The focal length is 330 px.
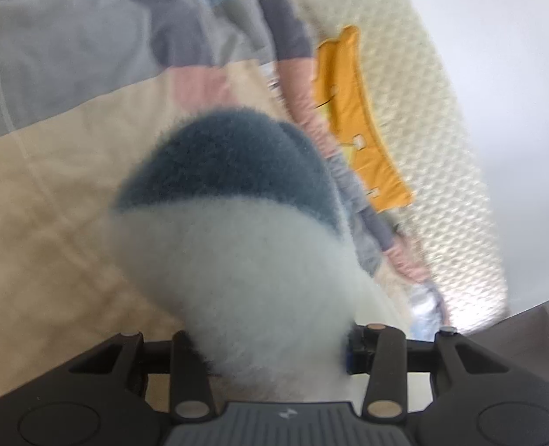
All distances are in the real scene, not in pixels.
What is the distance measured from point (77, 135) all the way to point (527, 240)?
1.72 m

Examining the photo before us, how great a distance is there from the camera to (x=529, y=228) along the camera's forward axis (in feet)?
3.96

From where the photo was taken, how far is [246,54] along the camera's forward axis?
0.56 metres

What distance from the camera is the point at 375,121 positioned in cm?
109.1

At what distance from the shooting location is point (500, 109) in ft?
3.43

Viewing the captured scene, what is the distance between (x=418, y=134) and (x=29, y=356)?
1.22 m

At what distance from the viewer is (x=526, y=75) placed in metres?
0.95

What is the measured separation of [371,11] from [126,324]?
3.898ft

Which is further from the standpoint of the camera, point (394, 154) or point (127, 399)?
point (394, 154)

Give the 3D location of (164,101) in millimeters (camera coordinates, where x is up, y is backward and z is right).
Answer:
(124, -303, -112)

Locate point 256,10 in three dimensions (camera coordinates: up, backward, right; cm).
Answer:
(44.0, -56.9, -4.2)

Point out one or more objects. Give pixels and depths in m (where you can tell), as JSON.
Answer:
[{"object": "fluffy garment", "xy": [254, 268]}, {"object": "beige bed", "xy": [28, 224], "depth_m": 0.150}]

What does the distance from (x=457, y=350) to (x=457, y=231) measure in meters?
1.32

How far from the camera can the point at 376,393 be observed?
0.06 m

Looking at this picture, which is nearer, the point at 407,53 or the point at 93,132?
the point at 93,132

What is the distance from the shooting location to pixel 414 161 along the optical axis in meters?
1.12

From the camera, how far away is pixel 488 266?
123.7 centimetres

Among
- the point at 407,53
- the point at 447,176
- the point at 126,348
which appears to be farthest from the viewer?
the point at 447,176
